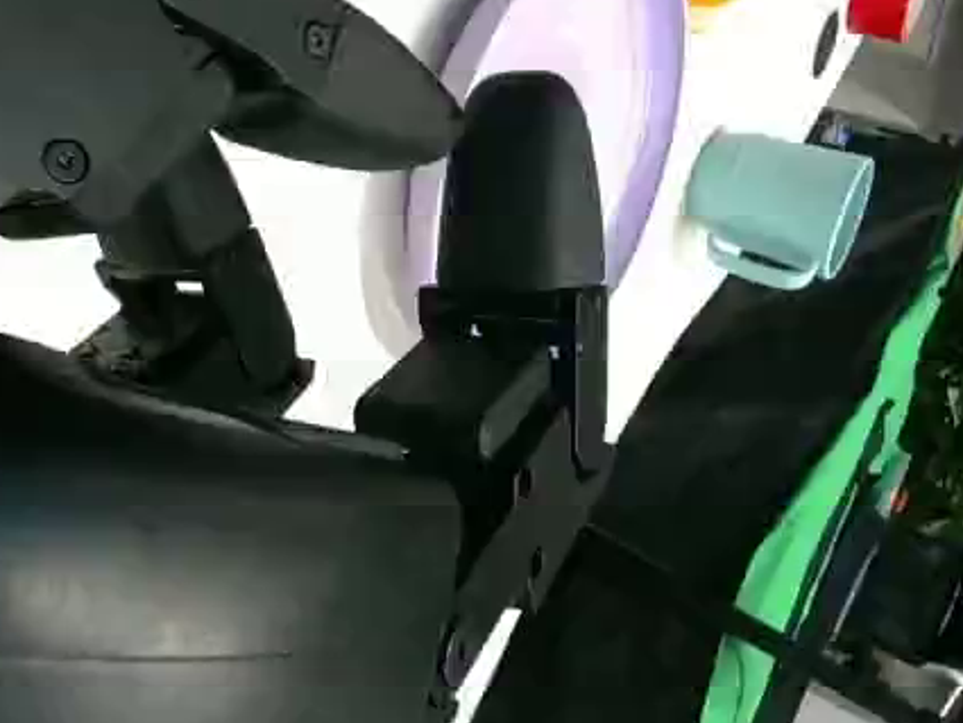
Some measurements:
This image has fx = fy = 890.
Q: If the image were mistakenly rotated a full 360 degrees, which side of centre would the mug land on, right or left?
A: right
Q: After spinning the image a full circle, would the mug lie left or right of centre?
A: right
